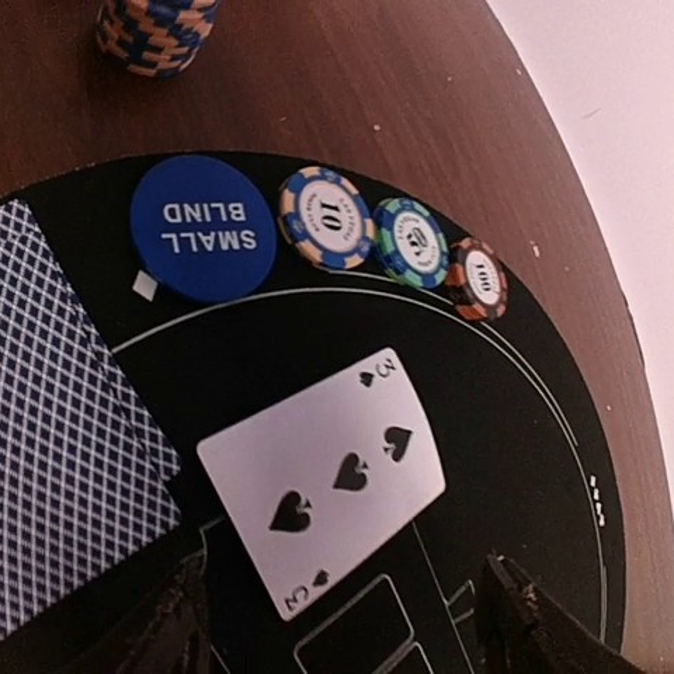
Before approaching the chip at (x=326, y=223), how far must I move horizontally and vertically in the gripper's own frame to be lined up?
0.6 centimeters left and 5.6 centimeters up

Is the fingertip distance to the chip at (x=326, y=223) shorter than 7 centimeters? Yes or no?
No

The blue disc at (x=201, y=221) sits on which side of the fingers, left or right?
Left

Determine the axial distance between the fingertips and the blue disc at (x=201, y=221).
Approximately 7.5 centimeters

